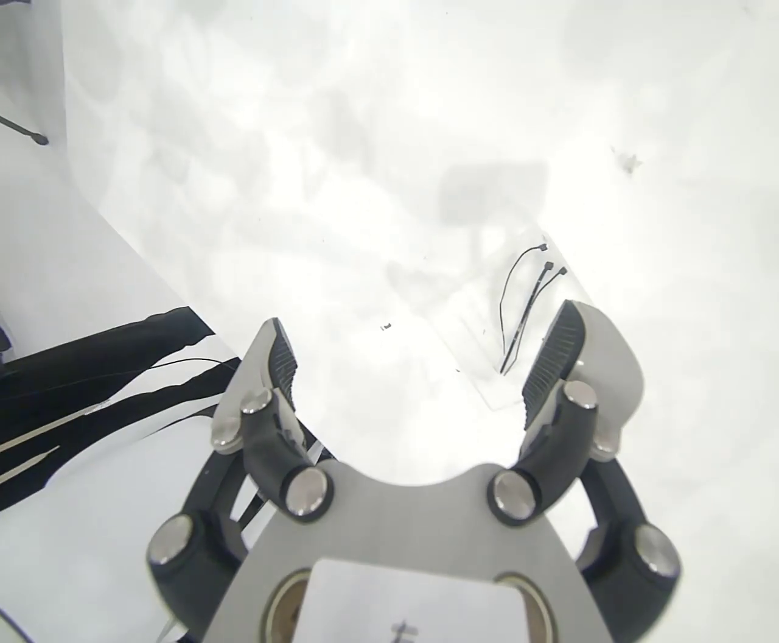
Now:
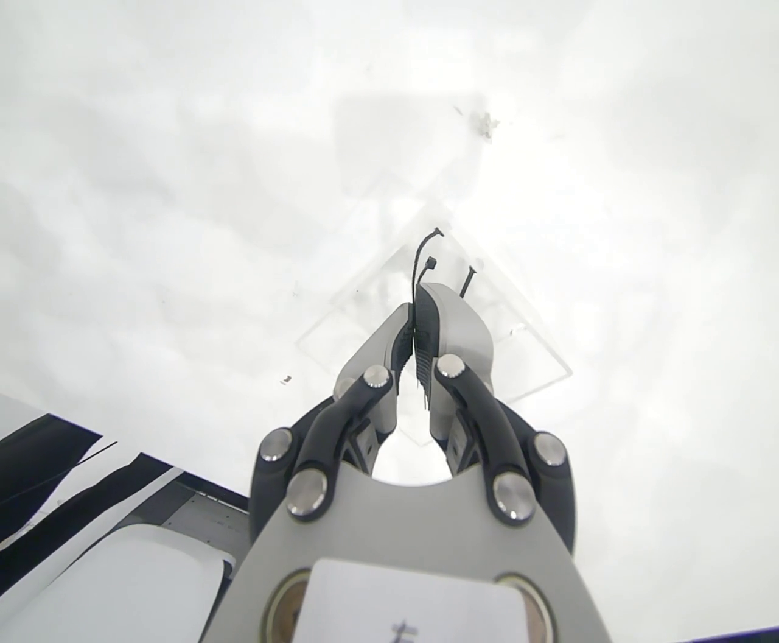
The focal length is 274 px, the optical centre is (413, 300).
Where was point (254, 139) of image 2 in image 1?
[448, 141]
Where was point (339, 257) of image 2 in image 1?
[475, 238]
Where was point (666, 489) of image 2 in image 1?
[705, 533]
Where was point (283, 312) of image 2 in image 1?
[412, 269]
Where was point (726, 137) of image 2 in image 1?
out of view
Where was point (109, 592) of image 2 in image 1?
[185, 458]
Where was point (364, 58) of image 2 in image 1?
[553, 103]
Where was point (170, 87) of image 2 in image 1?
[406, 99]
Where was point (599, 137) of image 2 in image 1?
[722, 190]
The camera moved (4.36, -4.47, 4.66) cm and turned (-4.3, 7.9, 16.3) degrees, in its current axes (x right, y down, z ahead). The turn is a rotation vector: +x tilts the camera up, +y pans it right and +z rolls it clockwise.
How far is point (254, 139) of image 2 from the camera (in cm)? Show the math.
In image 1: (448, 141)
Lens distortion: small
With the camera's turn undone = (448, 141) rotated by (4.3, -7.9, -16.3) degrees = (360, 114)
Parallax in x = 360 − 254 = 106 px
Pixels from centre = 360 − 413 = -53 px
Depth = (focal length × move right − pixels from centre × move ahead) ÷ parallax = (274 × 4.36 − (-53) × 4.66) ÷ 106 = (1194.64 − (-246.98)) ÷ 106 = 1441.62 ÷ 106 = 13.6 cm
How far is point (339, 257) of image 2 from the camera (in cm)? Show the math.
In image 1: (475, 238)
Lens distortion: small
With the camera's turn undone = (475, 238) rotated by (4.3, -7.9, -16.3) degrees = (415, 208)
Parallax in x = 415 − 339 = 76 px
Pixels from centre = 415 − 413 = 2 px
Depth = (focal length × move right − pixels from centre × move ahead) ÷ parallax = (274 × 4.36 − 2 × 4.66) ÷ 76 = (1194.64 − 9.32) ÷ 76 = 1185.32 ÷ 76 = 15.6 cm
